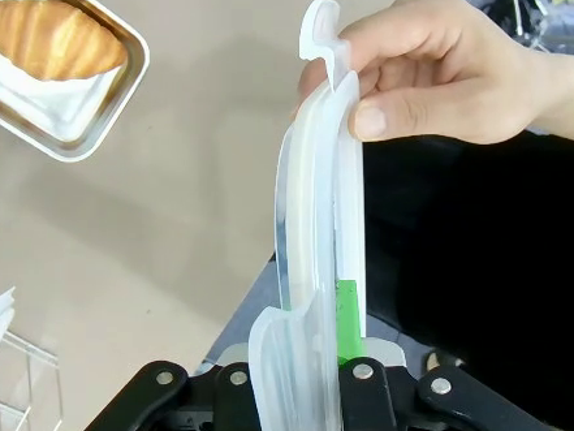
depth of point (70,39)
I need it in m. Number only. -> 0.351
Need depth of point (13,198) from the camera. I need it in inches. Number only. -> 15.8
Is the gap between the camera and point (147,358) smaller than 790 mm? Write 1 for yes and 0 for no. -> 1
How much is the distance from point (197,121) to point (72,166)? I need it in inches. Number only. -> 5.3
